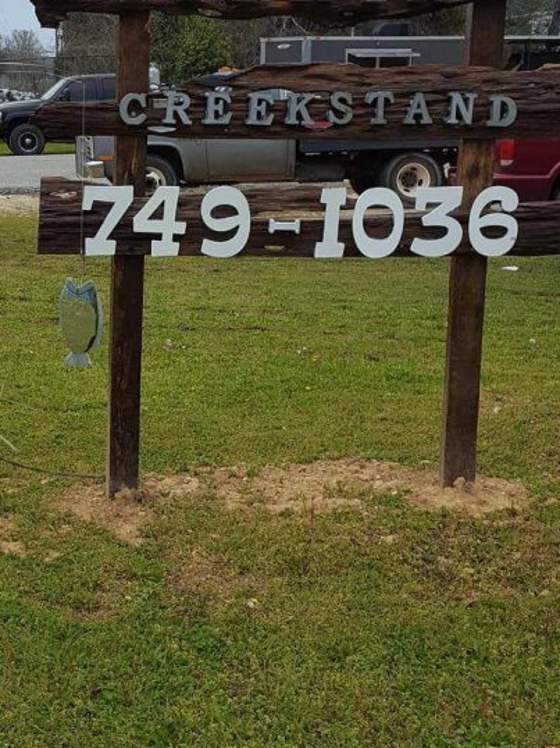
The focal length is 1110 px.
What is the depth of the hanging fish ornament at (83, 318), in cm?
396.3
